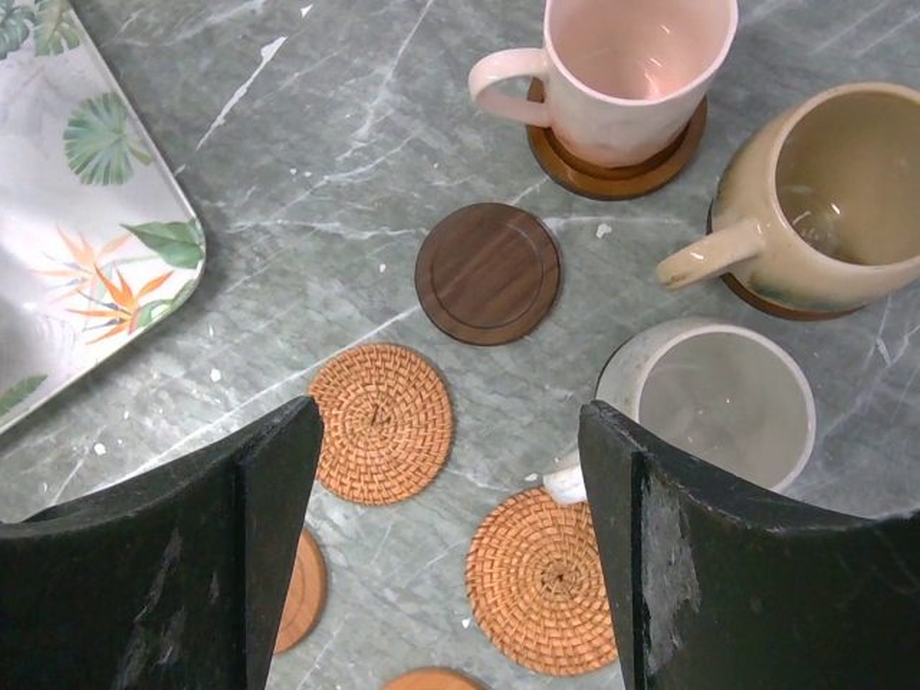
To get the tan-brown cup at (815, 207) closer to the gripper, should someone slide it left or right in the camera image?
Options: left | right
left
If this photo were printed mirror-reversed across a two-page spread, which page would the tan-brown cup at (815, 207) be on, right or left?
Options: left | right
left
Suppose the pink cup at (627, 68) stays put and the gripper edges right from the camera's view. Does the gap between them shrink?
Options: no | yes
yes
